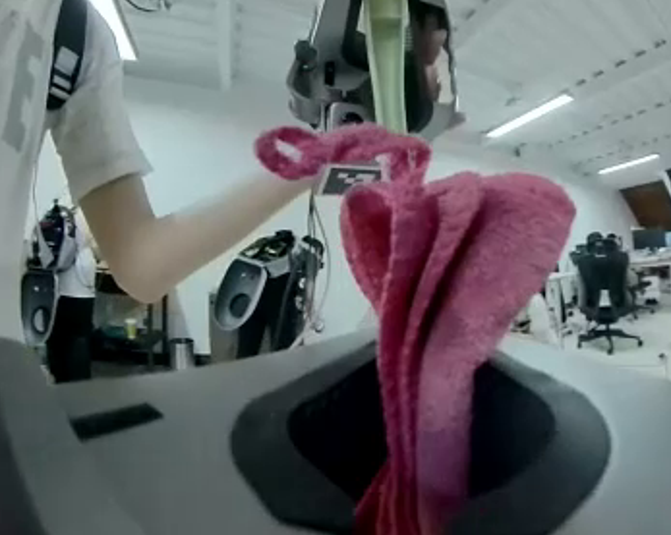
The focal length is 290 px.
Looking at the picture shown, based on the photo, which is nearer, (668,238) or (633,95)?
(633,95)

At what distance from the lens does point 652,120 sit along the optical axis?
2230mm

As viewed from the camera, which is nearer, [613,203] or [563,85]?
[563,85]

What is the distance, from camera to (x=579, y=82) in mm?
1952

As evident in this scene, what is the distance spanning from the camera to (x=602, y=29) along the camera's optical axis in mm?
1174

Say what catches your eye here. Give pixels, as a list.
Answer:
- pink cloth (455, 261)

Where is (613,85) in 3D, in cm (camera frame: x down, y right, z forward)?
(-169.7, 273.0, 162.9)

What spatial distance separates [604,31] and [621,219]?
458.2 centimetres

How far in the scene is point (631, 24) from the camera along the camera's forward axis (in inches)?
38.39

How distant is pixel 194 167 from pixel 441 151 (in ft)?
9.967

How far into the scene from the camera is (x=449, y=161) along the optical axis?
3600mm

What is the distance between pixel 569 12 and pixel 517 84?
1141mm

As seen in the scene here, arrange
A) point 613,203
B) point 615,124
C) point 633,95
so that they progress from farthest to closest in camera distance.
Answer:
point 613,203 → point 615,124 → point 633,95

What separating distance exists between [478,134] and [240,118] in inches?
130.37

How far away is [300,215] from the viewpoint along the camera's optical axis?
3099 mm

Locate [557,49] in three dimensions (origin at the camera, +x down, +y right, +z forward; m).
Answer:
(-1.899, 1.920, 1.582)

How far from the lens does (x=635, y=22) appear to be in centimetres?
93.9

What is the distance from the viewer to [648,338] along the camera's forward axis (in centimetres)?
196.3
